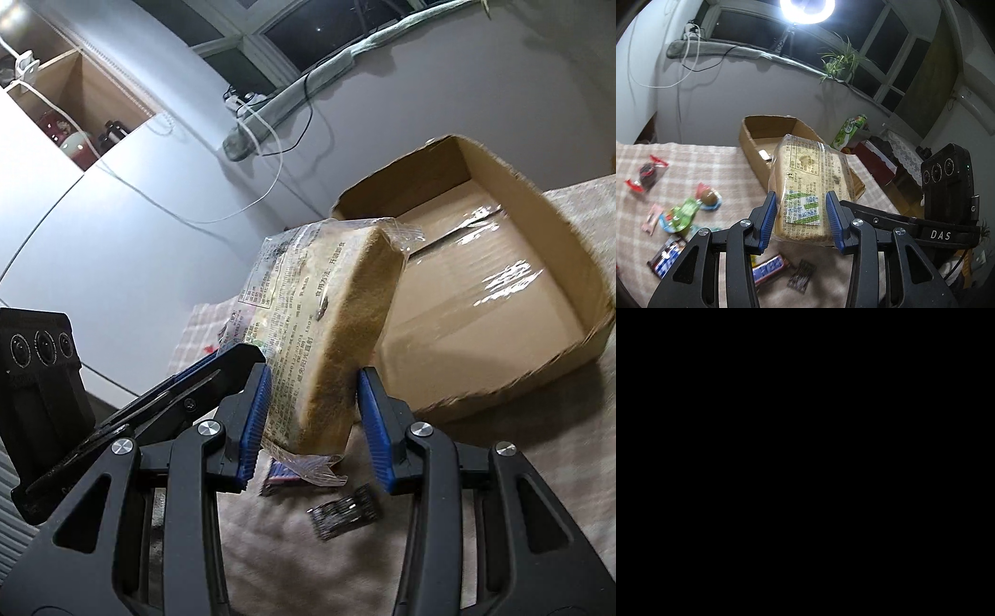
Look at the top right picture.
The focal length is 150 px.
the green carton at x=849, y=132 → the brown ball at x=707, y=197 length: 34.4 inches
the spot at pixel x=864, y=211 or the dark red box at x=874, y=161 nearer camera: the spot at pixel x=864, y=211
distance camera to the spot at pixel x=682, y=193: 6.4 inches
direct distance the dark red box at x=874, y=161–the spot at pixel x=826, y=81: 20.6 inches
extra depth of the green carton at x=849, y=132 over the small dark packet at x=802, y=276: 29.5 inches
